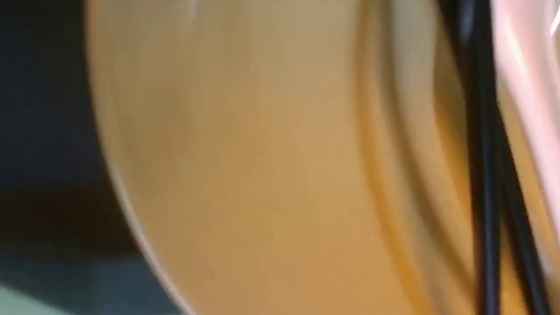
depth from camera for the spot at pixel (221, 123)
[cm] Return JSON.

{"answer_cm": 19.5}

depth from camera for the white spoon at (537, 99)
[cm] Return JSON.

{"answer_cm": 20.6}

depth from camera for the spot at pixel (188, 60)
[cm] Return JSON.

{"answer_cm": 18.7}

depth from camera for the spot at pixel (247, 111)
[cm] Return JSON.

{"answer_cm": 20.3}

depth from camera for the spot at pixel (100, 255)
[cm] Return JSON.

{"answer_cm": 25.5}

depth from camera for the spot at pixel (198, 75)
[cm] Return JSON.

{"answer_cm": 19.0}

